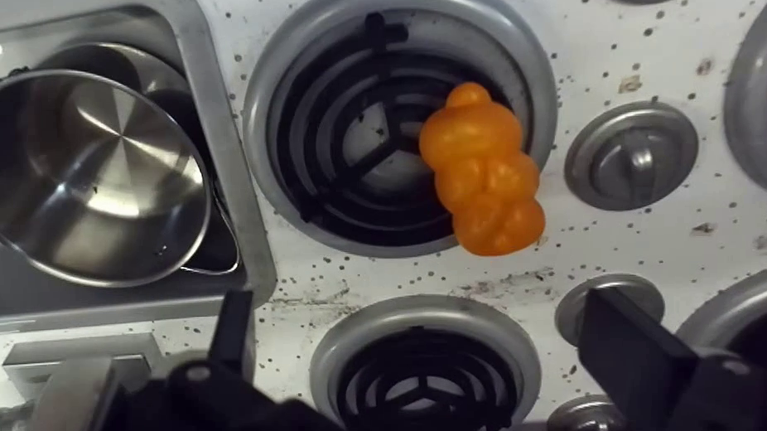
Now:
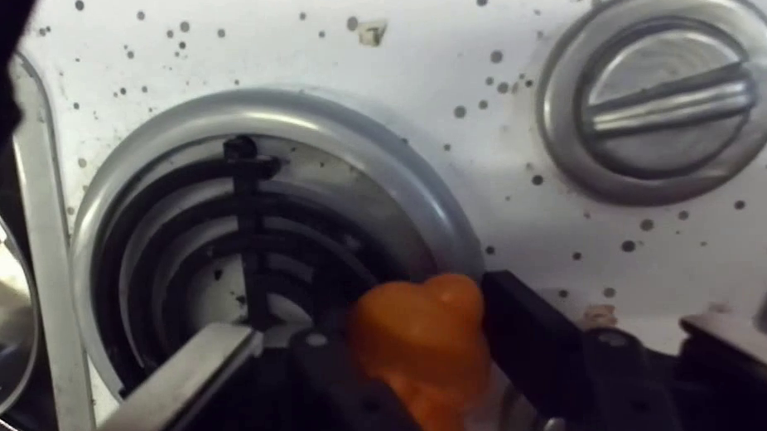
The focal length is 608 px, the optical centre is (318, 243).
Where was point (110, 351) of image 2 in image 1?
[288, 190]
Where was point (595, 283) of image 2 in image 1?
[626, 62]
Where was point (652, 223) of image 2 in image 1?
[663, 12]
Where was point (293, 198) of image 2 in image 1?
[414, 51]
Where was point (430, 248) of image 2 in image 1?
[517, 63]
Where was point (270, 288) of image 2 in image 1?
[401, 119]
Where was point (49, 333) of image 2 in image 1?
[228, 191]
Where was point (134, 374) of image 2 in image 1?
[309, 202]
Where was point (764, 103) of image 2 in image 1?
out of view
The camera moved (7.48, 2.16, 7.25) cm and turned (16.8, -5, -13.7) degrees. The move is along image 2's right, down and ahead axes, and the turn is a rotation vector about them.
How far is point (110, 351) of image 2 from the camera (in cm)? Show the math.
In image 1: (288, 190)
Lens distortion: small
Corrected for the turn = (288, 190) rotated by (-16.8, 5, 13.7) degrees = (333, 369)
Shift in x = 333 - 110 = 223 px
Pixels from centre = 333 - 318 = 15 px
Depth = (focal length * move right - pixels from centre * move ahead) / shift = (608 * 7.48 - 15 * 7.25) / 223 = (4547.84 - 108.75) / 223 = 4439.09 / 223 = 19.9 cm
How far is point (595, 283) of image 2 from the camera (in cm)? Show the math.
In image 1: (626, 62)
Lens distortion: small
Corrected for the turn = (626, 62) rotated by (-16.8, 5, 13.7) degrees = (701, 325)
Shift in x = 701 - 595 = 106 px
Pixels from centre = 701 - 318 = 383 px
Depth = (focal length * move right - pixels from centre * move ahead) / shift = (608 * 7.48 - 383 * 7.25) / 106 = (4547.84 - 2776.75) / 106 = 1771.09 / 106 = 16.7 cm
